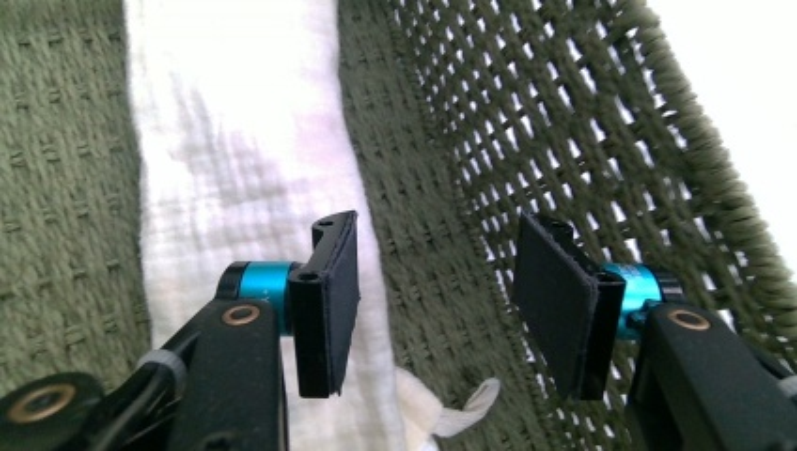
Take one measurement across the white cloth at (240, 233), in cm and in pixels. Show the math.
Real span ≈ 8.4 cm
Opposite edges: (143, 259), (364, 201)
Span in the image = √((364 − 143)² + (259 − 201)²) = 228 px
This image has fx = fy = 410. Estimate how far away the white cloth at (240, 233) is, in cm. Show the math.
Depth = focal length × real span / span in the image = 410 × 8.4 / 228 = 15.1 cm
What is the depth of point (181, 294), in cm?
14.2
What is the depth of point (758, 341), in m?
0.103
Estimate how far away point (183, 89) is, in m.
0.153
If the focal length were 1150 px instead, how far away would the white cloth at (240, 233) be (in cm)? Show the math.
Depth = focal length × real span / span in the image = 1150 × 8.4 / 228 = 42.4 cm
